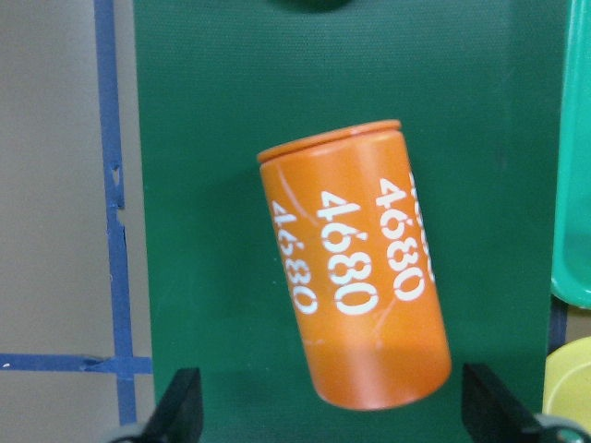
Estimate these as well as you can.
[request] Can the hand, opened 3 cm, get around the orange cylinder located at column 342, row 193? Return a boolean.
[reply] False
[request] The orange cylinder located at column 342, row 193 length in centimetres? Roughly is fine. Digits only.
[reply] 8
[request] Can you tell how far the orange cylinder located at column 342, row 193 is from the camera in centimetres? Roughly is fine. Digits only.
[reply] 12
